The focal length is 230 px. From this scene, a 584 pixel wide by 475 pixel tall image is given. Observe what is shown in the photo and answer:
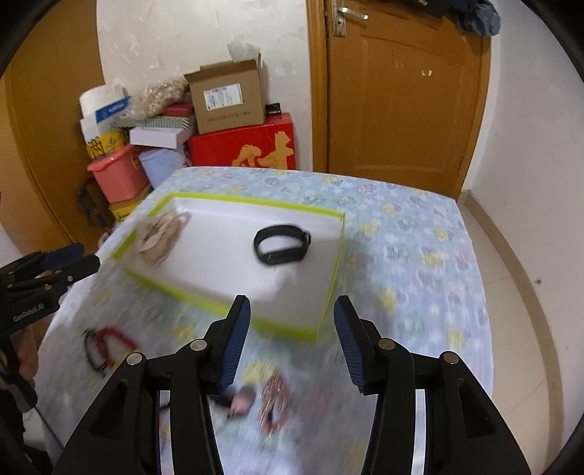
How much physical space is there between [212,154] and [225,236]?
606 mm

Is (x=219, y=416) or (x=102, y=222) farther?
(x=102, y=222)

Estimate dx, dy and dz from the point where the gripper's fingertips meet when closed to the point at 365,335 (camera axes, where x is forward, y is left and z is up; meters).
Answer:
(-0.048, -0.029, 0.000)

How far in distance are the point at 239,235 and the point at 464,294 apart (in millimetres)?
293

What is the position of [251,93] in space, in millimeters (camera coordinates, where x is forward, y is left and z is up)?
(625, 131, 511)

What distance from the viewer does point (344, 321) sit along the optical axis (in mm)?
96

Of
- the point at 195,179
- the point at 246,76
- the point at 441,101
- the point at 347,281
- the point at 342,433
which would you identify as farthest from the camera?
the point at 441,101

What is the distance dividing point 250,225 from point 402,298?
0.690ft

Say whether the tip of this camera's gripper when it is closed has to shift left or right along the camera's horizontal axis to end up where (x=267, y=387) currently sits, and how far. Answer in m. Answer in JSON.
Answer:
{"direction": "left", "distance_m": 0.020}

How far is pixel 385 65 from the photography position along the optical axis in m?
0.61

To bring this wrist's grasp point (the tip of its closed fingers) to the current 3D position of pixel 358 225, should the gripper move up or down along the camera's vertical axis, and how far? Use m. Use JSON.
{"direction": "up", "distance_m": 0.062}

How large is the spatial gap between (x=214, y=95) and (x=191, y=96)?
88mm

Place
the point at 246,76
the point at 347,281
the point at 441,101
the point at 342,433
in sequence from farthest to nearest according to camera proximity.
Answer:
the point at 441,101 > the point at 246,76 > the point at 347,281 > the point at 342,433

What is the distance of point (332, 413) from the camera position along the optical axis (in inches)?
5.64

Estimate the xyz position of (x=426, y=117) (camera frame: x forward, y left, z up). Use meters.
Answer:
(0.762, -0.617, 0.580)

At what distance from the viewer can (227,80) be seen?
0.58 m

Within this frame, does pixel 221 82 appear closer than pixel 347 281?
No

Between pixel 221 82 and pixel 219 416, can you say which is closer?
pixel 219 416

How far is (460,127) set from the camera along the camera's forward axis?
0.77 metres

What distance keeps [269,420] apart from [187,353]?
0.13 meters

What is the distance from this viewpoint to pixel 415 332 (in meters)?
0.18

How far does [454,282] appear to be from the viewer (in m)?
0.21

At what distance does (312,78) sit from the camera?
2.292 ft

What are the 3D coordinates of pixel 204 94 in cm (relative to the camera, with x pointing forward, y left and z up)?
(60.2, 29.5, 51.3)

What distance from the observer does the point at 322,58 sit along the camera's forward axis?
2.072 ft

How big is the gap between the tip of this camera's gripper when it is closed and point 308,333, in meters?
0.05

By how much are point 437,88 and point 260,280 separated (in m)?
1.08
